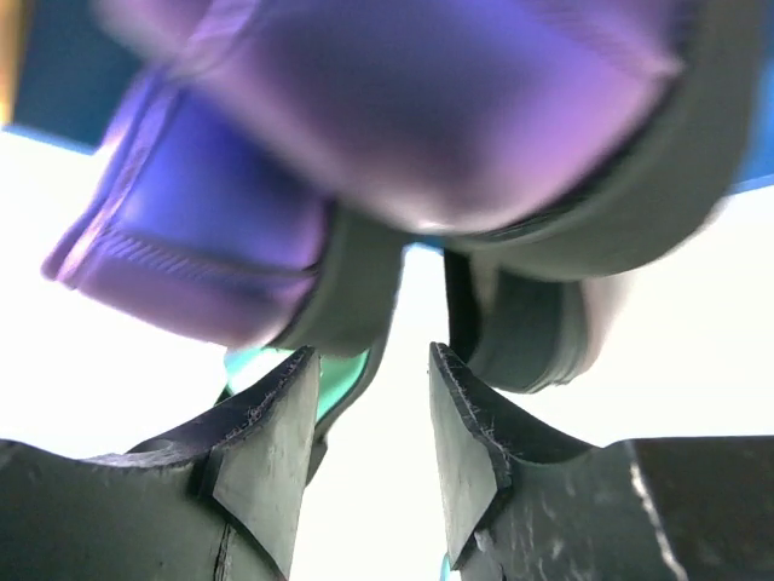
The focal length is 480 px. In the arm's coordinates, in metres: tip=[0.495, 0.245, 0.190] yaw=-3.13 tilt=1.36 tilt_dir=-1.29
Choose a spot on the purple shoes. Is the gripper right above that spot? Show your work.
Purple shoes: at (399, 109)
Where the gripper would land: (623, 397)
Gap right in the picture ≈ 0.060 m (measured in the arm's xy plane; from this camera angle, the point appears left of the landing spot)
Gap up in the picture ≈ 0.032 m
Picture right, in the arm's axes = (cos(yaw), sin(yaw)) = (cos(-3.13), sin(-3.13)) = (-1.000, -0.012)
Picture up, in the arm's axes = (-sin(yaw), cos(yaw)) = (0.012, -1.000)
Move = gap right × picture right + gap up × picture up = 0.060 × (-1.000, -0.012) + 0.032 × (0.012, -1.000) = (-0.060, -0.033) m
Target = tip + move = (0.495, 0.245) + (-0.060, -0.033) = (0.435, 0.212) m
Distance to move = √((-0.060)² + (-0.033)²) = 0.068 m
Lined up (within 0.02 m)? 0.068 ≥ 0.02, so no
